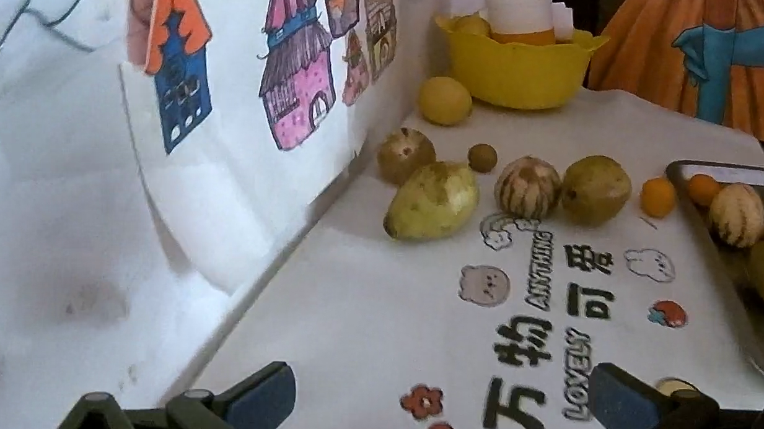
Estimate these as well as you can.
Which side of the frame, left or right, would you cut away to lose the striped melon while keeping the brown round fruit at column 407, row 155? Right.
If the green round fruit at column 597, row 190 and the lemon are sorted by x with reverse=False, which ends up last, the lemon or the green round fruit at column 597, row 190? The green round fruit.
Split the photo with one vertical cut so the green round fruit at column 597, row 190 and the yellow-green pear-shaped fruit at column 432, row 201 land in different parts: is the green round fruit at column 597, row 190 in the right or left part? Right.
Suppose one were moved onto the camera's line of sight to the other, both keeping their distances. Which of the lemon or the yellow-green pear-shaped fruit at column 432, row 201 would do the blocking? The yellow-green pear-shaped fruit.
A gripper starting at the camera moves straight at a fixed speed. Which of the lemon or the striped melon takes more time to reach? The lemon.
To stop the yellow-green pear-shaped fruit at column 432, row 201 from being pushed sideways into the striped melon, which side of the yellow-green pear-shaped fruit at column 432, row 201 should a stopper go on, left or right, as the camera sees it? Right.
